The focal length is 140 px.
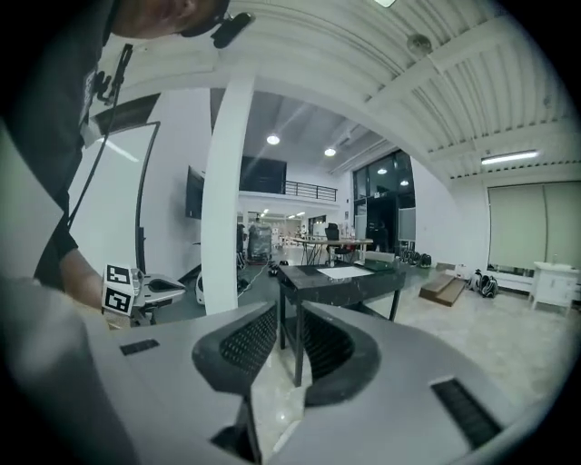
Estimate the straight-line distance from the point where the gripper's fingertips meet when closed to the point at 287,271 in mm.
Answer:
954

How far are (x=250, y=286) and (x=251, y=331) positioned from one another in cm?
221.4

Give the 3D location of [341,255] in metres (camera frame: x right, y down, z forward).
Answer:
(1.528, 0.606, 3.862)

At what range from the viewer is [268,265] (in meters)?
3.493

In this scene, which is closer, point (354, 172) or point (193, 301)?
point (193, 301)

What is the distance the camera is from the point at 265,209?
603.6 centimetres

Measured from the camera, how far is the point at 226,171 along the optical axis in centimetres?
83.3

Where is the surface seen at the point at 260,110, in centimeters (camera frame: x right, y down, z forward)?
(-95.9, -399.6, 340.8)

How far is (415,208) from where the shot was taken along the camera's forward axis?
4009 millimetres

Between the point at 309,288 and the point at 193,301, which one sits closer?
the point at 309,288

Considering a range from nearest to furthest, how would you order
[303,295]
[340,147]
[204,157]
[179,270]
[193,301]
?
1. [303,295]
2. [193,301]
3. [179,270]
4. [204,157]
5. [340,147]

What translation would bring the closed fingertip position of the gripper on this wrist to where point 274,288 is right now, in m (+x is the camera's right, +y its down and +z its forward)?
(-0.238, 0.789, 1.963)

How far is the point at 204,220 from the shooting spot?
800mm

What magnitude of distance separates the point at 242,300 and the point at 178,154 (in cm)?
223.0

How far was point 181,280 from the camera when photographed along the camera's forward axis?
1.776 metres

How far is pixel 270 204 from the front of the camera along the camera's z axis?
610.2 centimetres

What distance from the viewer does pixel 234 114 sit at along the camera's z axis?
0.823m

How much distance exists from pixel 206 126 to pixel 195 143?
75.5cm

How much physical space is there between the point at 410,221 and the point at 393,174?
2.138 m

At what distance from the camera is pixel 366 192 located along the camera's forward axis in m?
6.321

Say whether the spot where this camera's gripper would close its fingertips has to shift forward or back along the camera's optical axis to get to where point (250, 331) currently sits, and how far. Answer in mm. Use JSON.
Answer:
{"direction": "back", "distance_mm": 37}

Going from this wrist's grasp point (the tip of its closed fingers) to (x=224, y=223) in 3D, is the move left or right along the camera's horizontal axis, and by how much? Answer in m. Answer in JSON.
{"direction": "left", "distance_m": 0.421}

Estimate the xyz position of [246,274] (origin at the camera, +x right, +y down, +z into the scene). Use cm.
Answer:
(-88.2, 80.1, 263.1)

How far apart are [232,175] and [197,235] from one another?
2360 millimetres

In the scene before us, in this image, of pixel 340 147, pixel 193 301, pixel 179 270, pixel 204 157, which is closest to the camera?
pixel 193 301

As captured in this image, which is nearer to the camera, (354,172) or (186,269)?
(186,269)

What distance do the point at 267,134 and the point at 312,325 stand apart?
614.5cm
